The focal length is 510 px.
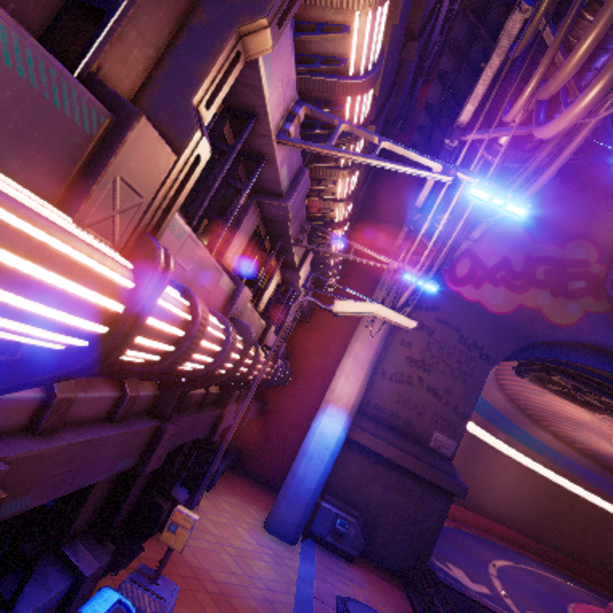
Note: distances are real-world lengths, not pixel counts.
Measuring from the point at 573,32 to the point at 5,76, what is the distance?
317 inches

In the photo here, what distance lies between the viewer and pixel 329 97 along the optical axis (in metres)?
7.87

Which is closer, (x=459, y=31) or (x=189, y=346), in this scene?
(x=189, y=346)

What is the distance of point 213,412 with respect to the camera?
11921 millimetres

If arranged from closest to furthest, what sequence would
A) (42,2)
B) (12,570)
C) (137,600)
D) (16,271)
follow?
(16,271), (42,2), (12,570), (137,600)

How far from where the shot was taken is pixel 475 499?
51815 millimetres

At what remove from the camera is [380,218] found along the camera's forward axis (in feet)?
80.1

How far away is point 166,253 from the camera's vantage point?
3.61 m

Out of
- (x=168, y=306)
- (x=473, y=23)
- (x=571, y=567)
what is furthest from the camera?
(x=571, y=567)

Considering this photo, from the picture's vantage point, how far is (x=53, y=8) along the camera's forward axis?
284 cm

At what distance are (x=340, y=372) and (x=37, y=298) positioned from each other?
16515 mm

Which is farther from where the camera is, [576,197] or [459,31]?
[576,197]

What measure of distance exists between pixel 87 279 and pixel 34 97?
0.98m

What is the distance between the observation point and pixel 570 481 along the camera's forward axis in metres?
58.1

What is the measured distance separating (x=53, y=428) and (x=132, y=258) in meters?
2.55

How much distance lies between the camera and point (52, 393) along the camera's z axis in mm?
4806

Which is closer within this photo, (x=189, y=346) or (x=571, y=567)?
(x=189, y=346)

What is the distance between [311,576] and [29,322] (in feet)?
47.0

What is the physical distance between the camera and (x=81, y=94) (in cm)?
265

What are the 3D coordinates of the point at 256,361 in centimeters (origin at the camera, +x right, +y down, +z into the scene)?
(-94, 97, 981)

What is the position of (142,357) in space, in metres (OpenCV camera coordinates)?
(-1.45, 0.43, 4.59)

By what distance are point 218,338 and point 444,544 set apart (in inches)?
1278

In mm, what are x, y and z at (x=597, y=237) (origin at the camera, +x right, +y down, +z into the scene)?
(12410, -3062, 21951)
